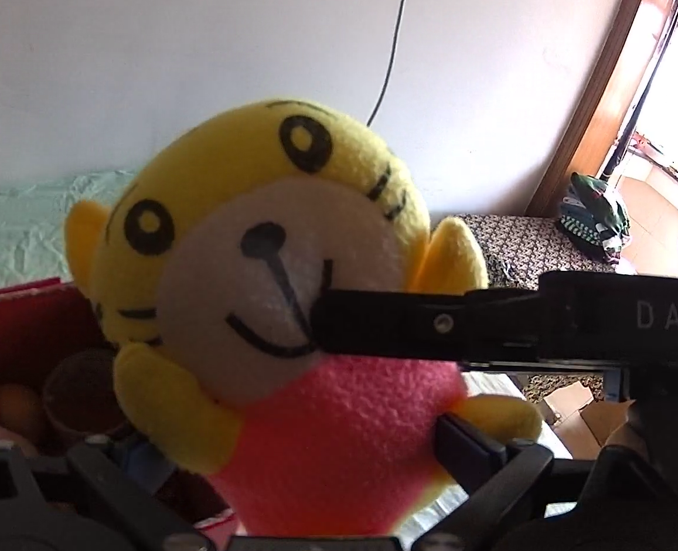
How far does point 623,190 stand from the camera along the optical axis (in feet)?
6.718

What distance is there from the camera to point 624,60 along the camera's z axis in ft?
3.486

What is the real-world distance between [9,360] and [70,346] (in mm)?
52

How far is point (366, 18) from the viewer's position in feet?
2.263

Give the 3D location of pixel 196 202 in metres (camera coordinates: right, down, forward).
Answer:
(-0.037, -0.019, 0.108)

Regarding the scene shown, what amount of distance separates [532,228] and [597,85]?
0.537 metres

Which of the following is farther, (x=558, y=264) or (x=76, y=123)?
(x=558, y=264)

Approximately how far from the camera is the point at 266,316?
113mm

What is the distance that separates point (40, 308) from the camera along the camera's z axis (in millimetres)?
248

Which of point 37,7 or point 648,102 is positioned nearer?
point 37,7

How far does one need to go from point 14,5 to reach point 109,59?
175mm

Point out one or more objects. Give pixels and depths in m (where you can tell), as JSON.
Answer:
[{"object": "plain pale wall", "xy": [126, 39], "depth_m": 0.506}, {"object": "tiger plush", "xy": [302, 274], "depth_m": 0.116}, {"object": "thin dark cable", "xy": [395, 39]}]

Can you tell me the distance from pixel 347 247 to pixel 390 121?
0.826 metres

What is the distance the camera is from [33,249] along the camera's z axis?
1.444ft

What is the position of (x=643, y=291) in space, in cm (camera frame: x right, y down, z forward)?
(6.7, 0.2, 7.9)

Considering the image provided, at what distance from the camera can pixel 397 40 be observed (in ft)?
2.464

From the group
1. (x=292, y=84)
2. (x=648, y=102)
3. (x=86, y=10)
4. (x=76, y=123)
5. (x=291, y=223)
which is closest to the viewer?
(x=291, y=223)

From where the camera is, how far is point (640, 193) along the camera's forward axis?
2.016m
